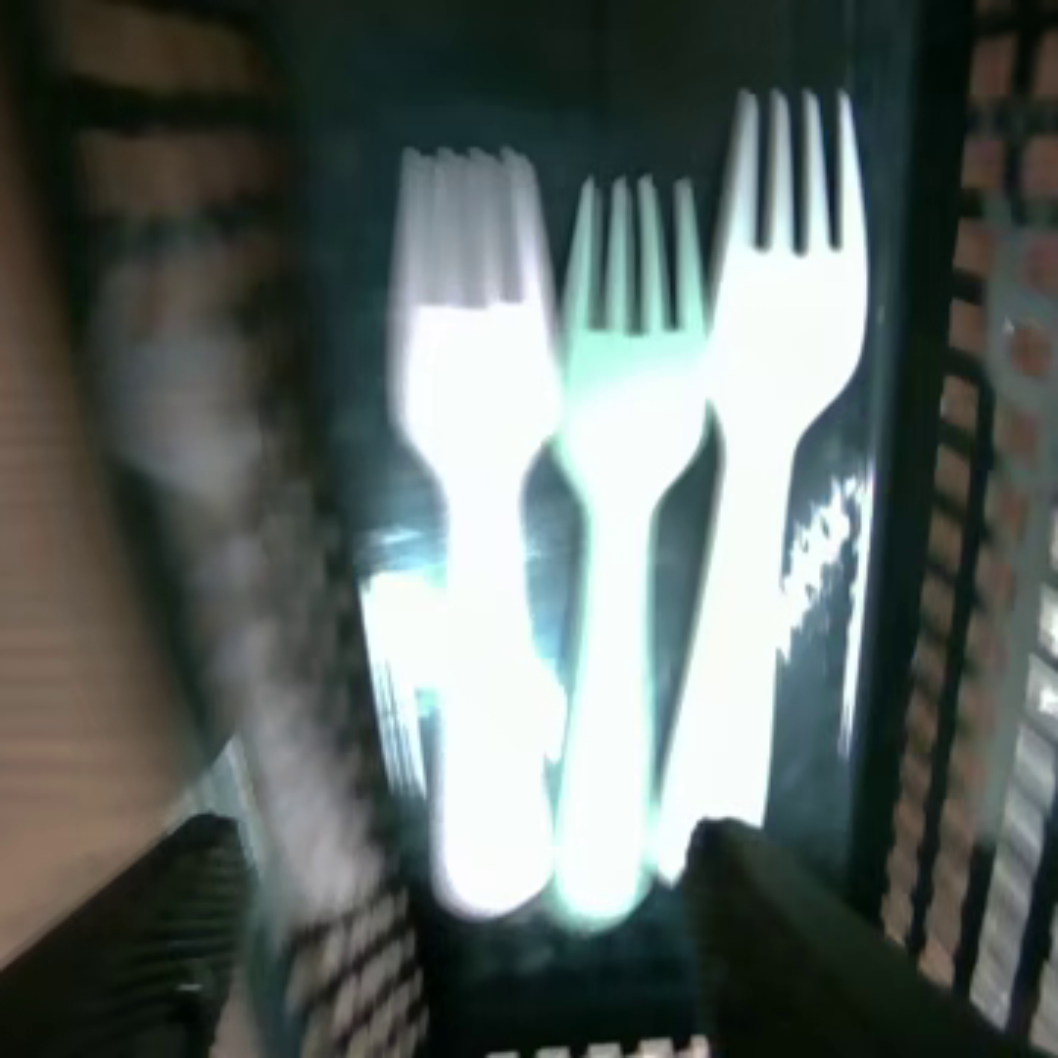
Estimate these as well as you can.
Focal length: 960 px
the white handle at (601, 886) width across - 1.7 cm
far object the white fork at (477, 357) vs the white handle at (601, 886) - the white handle
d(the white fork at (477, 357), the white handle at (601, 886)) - 12.9 cm
